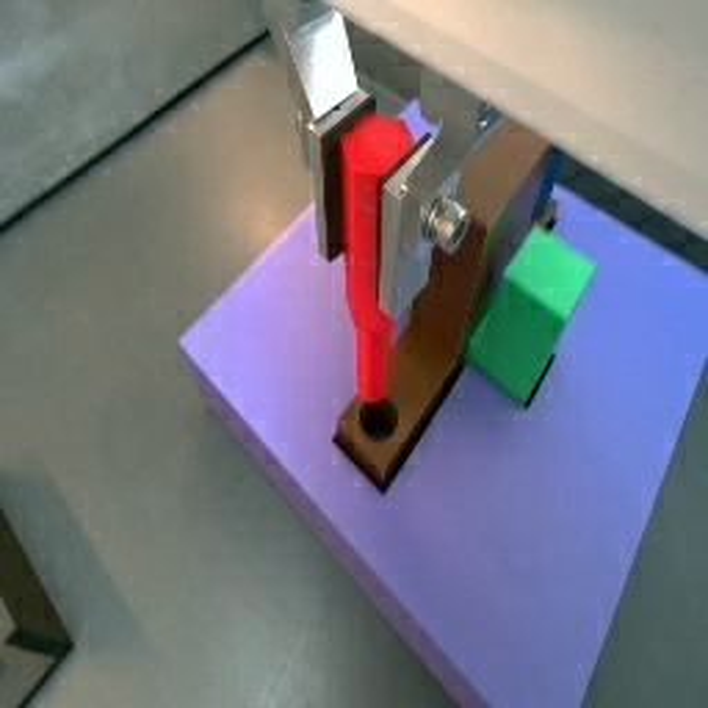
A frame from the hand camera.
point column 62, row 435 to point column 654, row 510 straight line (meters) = 0.369
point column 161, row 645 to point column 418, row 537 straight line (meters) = 0.145
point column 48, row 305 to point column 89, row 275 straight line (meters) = 0.034
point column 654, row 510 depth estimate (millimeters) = 251
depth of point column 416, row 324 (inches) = 9.1
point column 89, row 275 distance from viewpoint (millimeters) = 338
